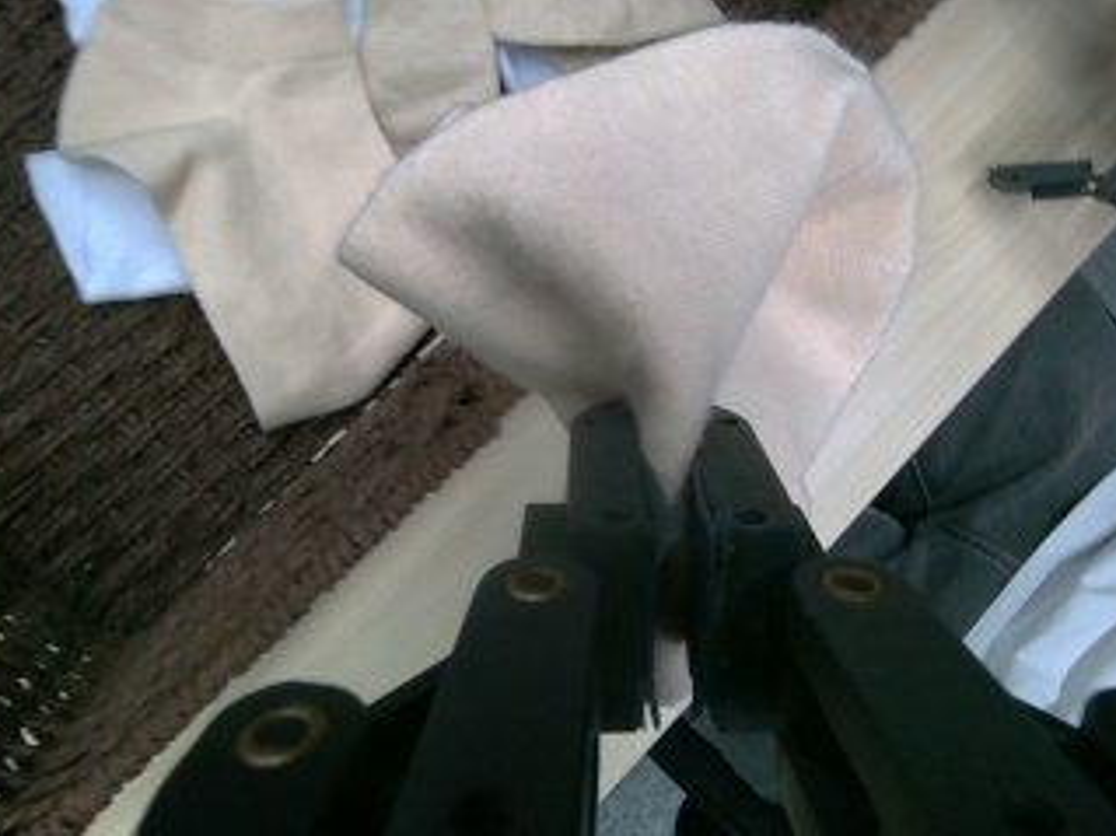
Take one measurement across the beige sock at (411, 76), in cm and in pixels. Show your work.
Physical span ≈ 4.3 cm
Edges: (365, 76), (495, 76)
Span in pixels = 495 - 365 = 130 px
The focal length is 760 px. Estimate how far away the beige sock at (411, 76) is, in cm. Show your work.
Depth = focal length * physical span / span in pixels = 760 * 4.3 / 130 = 25.1 cm
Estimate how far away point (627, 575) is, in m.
0.079
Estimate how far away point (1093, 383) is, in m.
0.476
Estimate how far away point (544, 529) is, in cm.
8.8
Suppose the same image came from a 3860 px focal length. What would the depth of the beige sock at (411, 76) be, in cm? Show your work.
Depth = focal length * physical span / span in pixels = 3860 * 4.3 / 130 = 127.7 cm
